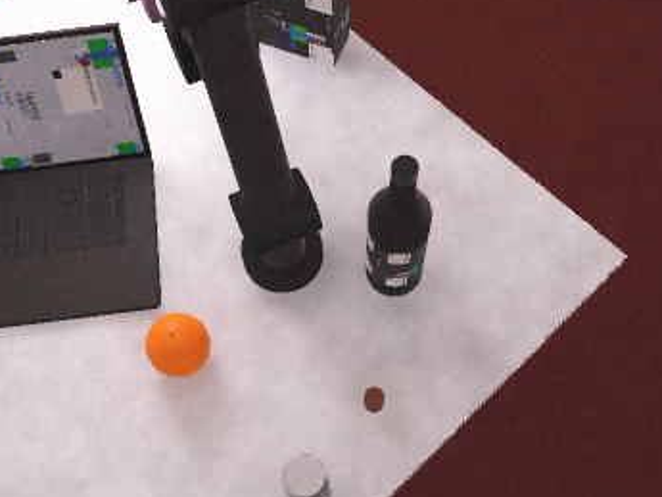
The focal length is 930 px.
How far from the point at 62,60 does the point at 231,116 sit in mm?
351

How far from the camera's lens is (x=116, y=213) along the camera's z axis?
130.3 centimetres

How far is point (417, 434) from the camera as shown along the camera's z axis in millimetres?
1187

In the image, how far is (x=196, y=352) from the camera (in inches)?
46.04

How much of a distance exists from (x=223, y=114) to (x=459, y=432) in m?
1.126

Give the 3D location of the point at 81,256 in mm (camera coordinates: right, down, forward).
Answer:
(-347, 11, 1280)

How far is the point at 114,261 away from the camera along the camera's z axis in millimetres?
1276

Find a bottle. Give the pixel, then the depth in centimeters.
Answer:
(398,231), 107.7 centimeters

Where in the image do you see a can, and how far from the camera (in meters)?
(306, 484), 1.034 meters

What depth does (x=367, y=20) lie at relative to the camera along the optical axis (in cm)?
232.0

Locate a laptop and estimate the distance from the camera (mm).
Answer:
(22, 179), 1329 mm

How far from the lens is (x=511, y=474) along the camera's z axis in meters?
1.883

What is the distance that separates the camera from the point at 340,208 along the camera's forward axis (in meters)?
1.313

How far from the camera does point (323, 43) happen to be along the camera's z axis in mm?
1357

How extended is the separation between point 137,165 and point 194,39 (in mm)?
441

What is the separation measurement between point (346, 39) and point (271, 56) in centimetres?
11.6

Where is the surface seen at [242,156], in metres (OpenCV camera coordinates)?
(-0.099, -0.103, 1.039)
